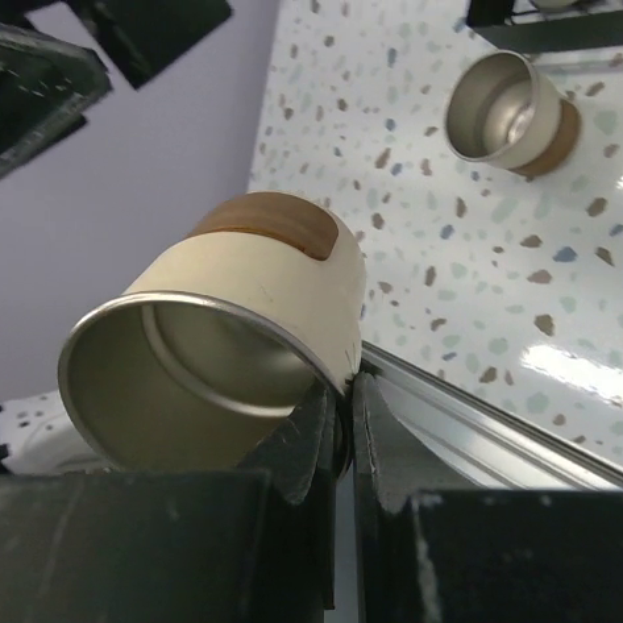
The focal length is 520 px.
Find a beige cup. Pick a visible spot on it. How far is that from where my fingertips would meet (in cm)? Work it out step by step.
Where the fingertips would meet: pixel (345, 386), depth ≈ 14.9 cm
Beige cup: pixel (189, 368), depth ≈ 17.4 cm
Forward = object depth − fingertip depth = 17.4 − 14.9 = 2.5 cm
Right of the fingertips ≈ -5.3 cm
Down from the fingertips ≈ -0.3 cm
Total distance = √(forward² + right² + down²) = √(2.5² + (-5.3)² + (-0.3)²) = 5.9 cm
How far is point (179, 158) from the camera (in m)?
0.74
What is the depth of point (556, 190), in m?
0.41
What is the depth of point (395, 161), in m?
0.55
